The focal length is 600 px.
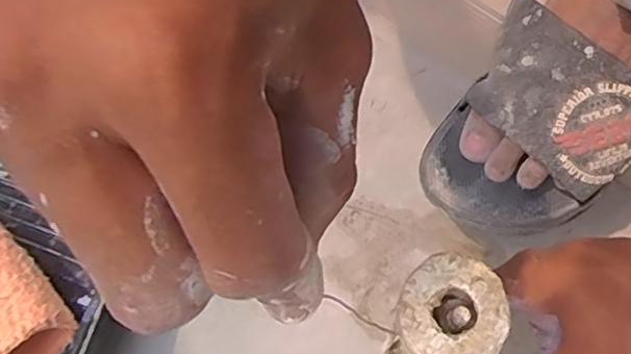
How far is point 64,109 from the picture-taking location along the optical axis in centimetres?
10.2

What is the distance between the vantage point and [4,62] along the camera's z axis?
9.7 centimetres

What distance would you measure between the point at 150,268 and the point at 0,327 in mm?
331

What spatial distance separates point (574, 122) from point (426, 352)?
8.95 inches

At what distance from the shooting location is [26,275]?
42.8 centimetres

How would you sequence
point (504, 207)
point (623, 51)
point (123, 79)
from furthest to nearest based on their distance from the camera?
point (504, 207), point (623, 51), point (123, 79)

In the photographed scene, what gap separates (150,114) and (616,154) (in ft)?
1.112

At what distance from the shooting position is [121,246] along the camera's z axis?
11.5 centimetres

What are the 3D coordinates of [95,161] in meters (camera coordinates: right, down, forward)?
(-0.036, -0.003, 0.107)

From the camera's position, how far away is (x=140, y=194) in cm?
11.3

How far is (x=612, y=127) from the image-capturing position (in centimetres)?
35.1

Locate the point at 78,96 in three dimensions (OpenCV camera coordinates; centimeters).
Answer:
(-3.6, -1.3, 9.9)

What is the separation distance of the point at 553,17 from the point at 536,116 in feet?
0.211

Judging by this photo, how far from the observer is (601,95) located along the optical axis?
34.9 centimetres

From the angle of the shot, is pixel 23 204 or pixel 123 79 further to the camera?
pixel 23 204

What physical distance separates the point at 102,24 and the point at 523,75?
32.5 centimetres

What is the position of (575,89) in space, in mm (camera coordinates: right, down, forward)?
(163, -55, 355)

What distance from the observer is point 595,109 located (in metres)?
0.352

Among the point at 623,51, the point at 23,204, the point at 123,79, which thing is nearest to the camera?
the point at 123,79

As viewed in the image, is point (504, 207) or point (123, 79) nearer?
point (123, 79)

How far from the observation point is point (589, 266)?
0.247 metres

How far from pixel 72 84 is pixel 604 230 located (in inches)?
17.71

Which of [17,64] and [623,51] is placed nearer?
[17,64]
